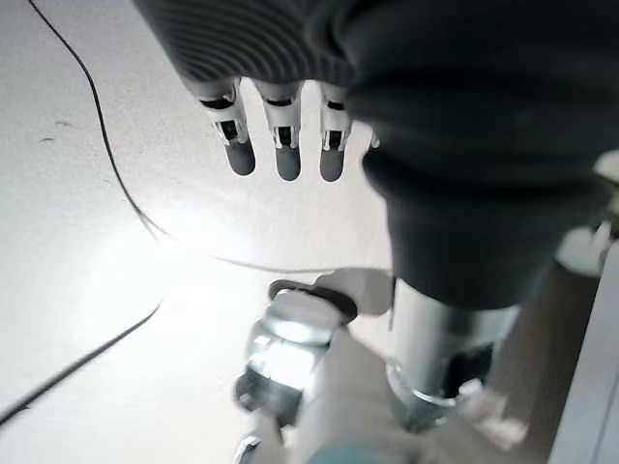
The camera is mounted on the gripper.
What is the depth value of the spot at pixel [73, 124]? Answer in cm. Round it. 65
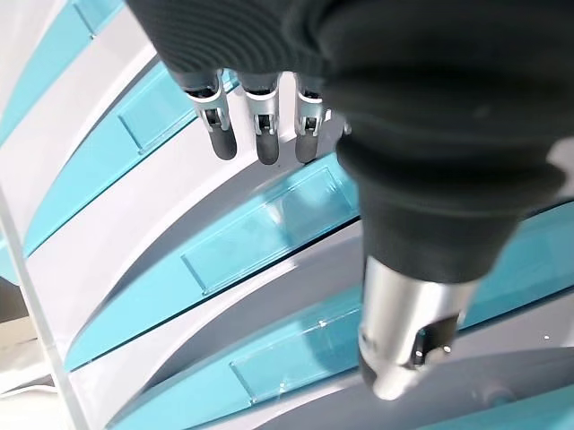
What is the depth value of the spot at pixel [338, 408]? Answer in cm. Round it. 13
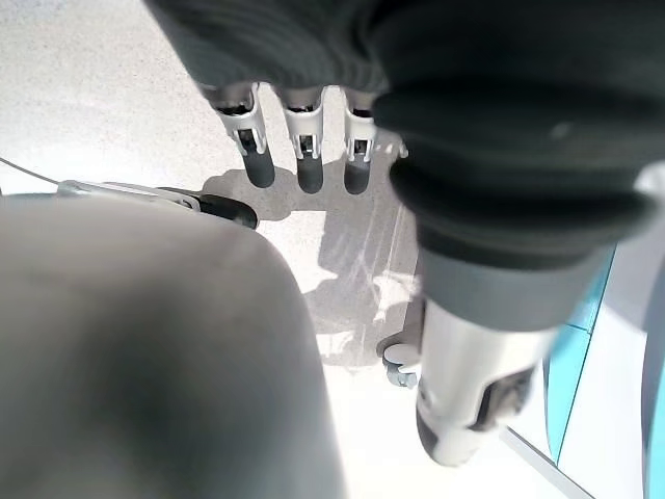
What is the depth value of the spot at pixel [281, 192]? Answer in cm. Round it. 68
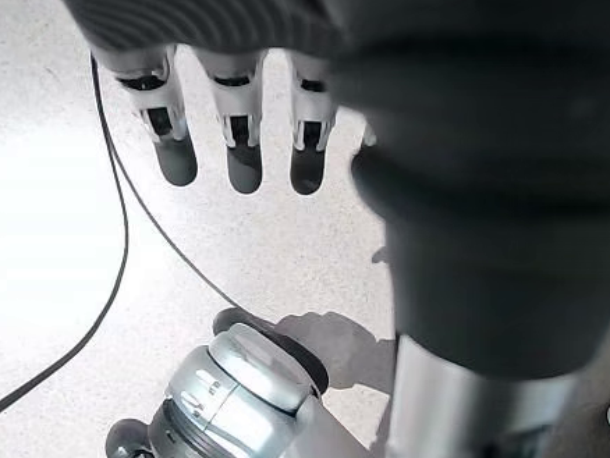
What is the depth value of the spot at pixel [60, 194]? Answer in cm. Round it. 60
